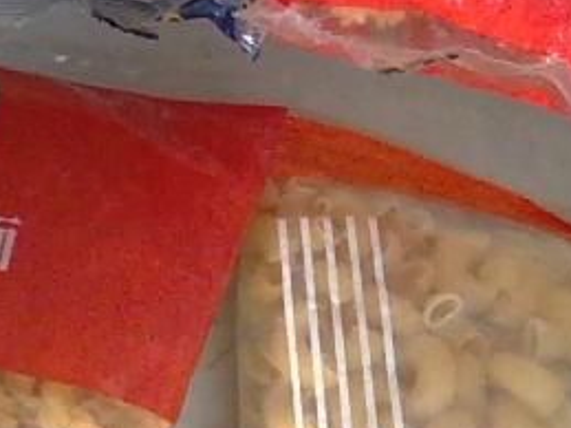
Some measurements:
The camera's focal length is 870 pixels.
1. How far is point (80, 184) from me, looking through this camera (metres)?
0.191
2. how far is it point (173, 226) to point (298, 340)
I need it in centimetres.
4.3
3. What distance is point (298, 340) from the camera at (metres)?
0.213
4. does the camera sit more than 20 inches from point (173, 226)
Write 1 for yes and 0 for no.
0
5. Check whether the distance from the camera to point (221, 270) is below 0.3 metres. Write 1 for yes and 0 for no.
1
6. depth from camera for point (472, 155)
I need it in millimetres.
292
